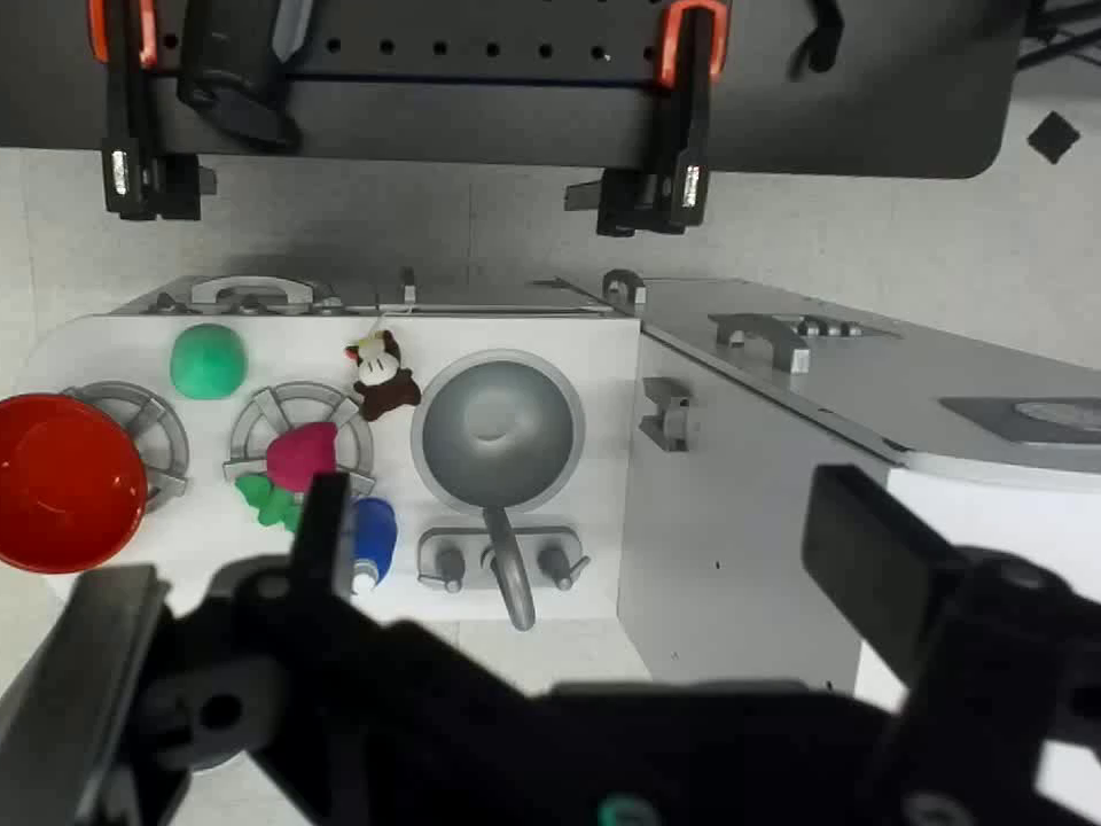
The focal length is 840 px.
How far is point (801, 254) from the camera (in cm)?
117.4
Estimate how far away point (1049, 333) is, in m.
1.22
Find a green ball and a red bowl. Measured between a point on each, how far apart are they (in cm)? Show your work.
Green ball: pixel (210, 365), depth ≈ 70.5 cm
Red bowl: pixel (47, 477), depth ≈ 74.8 cm
Gap in the image plane ≈ 18.4 cm
Depth gap = 74.8 - 70.5 = 4.3 cm
Total distance = √(gap in the image plane² + depth gap²) = √(18.4² + 4.3²) = 18.9 cm
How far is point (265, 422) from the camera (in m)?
0.77
